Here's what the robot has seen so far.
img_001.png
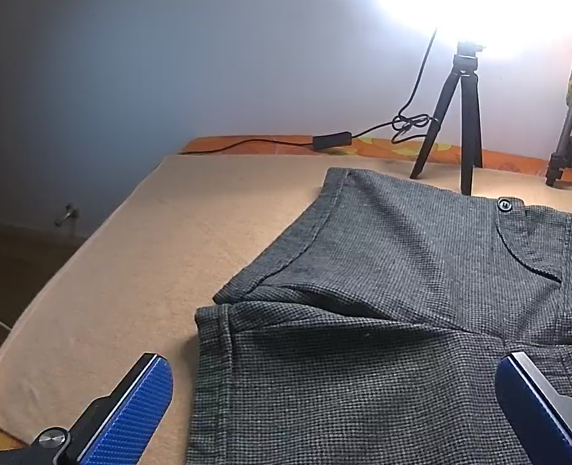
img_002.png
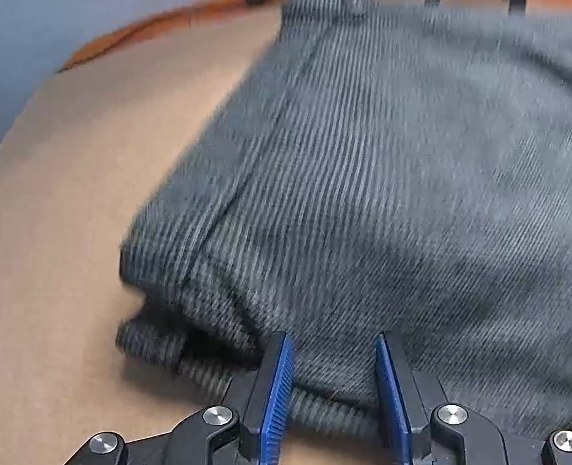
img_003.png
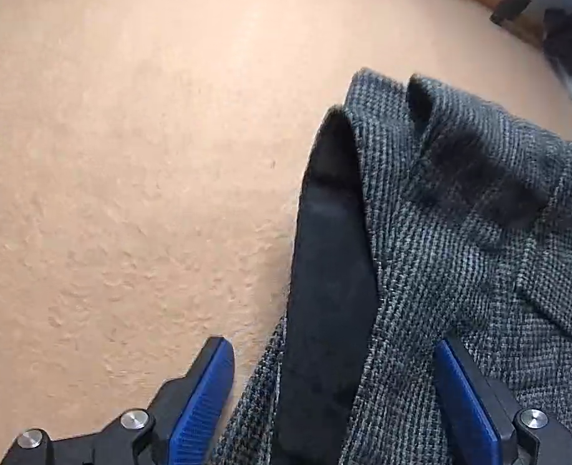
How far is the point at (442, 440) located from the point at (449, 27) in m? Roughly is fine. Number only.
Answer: 0.31
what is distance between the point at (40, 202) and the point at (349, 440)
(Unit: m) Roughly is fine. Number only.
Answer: 0.13
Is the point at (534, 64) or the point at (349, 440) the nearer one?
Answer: point at (349, 440)
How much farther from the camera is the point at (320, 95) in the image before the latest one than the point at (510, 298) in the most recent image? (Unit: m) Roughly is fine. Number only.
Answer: 0.05
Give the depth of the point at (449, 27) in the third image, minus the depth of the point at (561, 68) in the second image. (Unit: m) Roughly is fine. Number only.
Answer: 0.11
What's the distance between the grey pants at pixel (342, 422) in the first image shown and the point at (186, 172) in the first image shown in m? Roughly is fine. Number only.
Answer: 0.47
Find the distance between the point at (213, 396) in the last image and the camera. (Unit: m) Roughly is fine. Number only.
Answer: 0.09
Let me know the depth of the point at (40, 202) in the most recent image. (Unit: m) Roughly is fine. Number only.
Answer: 0.12
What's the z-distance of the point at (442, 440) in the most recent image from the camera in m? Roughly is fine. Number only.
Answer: 0.09
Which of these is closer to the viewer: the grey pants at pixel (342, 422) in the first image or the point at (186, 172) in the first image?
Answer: grey pants at pixel (342, 422) in the first image
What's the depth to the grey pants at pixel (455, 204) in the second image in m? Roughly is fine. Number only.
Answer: 0.13
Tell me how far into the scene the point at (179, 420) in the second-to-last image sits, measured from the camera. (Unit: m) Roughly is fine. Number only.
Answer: 0.13
